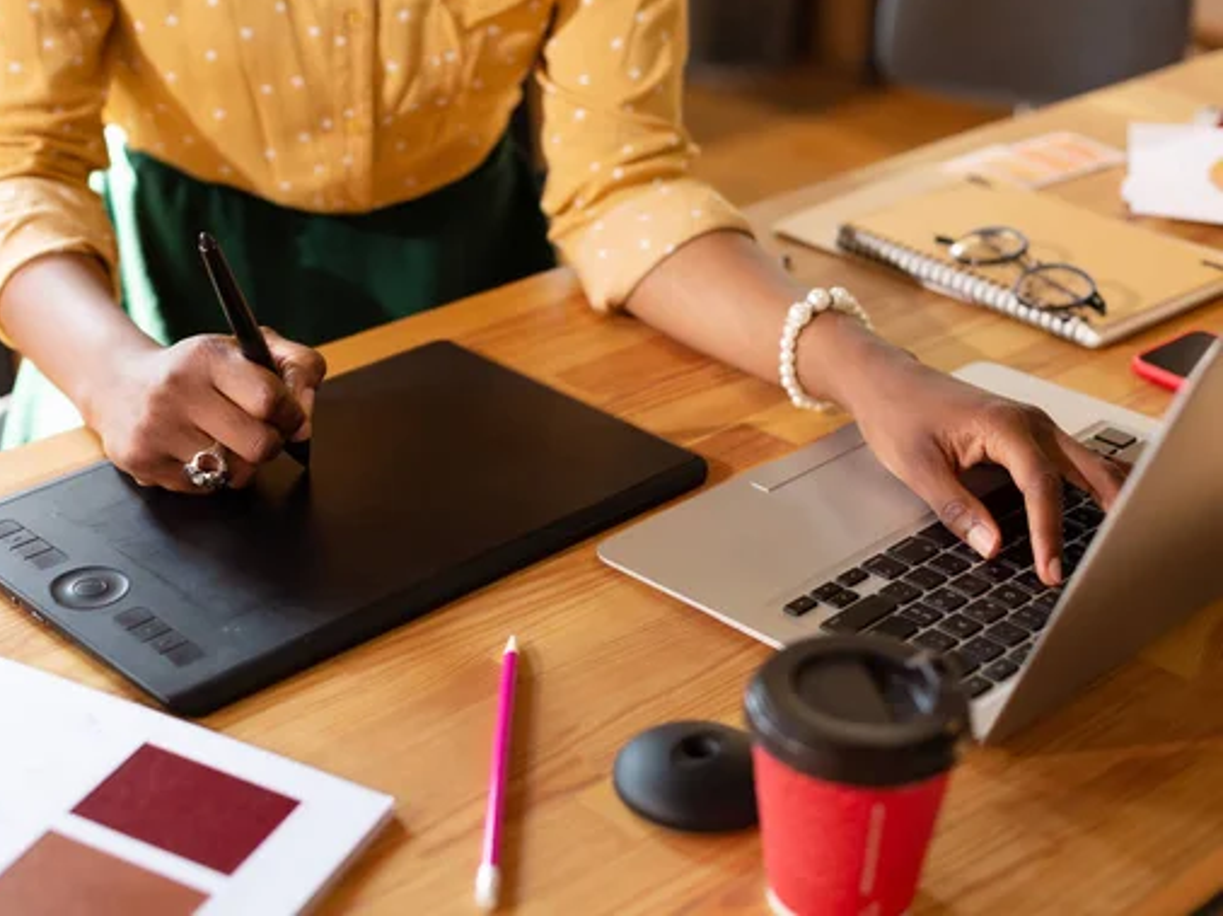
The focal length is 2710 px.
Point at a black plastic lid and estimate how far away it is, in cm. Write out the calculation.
Location: (859, 711)
Opposite edges: (745, 697), (968, 721)
Apparent size = √((968 - 745)² + (721 - 697)²) = 224 px
Actual size ≈ 8.5 cm
Depth = focal length · actual size / apparent size = 2710 · 8.5 / 224 = 102.8 cm
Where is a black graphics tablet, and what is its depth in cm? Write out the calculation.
Location: (322, 532)
Opposite edges: (25, 605), (699, 460)
Apparent size = √((699 - 25)² + (605 - 460)²) = 689 px
Actual size ≈ 34.4 cm
Depth = focal length · actual size / apparent size = 2710 · 34.4 / 689 = 135.3 cm
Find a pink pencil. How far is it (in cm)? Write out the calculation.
Location: (499, 781)
Opposite edges: (484, 907), (511, 636)
Apparent size = √((511 - 484)² + (907 - 636)²) = 272 px
Actual size ≈ 11.2 cm
Depth = focal length · actual size / apparent size = 2710 · 11.2 / 272 = 111.6 cm
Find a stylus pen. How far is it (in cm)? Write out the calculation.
Location: (242, 325)
Opposite edges: (201, 233), (308, 465)
Apparent size = √((308 - 201)² + (465 - 233)²) = 255 px
Actual size ≈ 13.0 cm
Depth = focal length · actual size / apparent size = 2710 · 13.0 / 255 = 138.2 cm
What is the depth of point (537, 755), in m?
1.203
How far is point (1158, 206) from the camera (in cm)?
181.1
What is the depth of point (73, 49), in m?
1.652
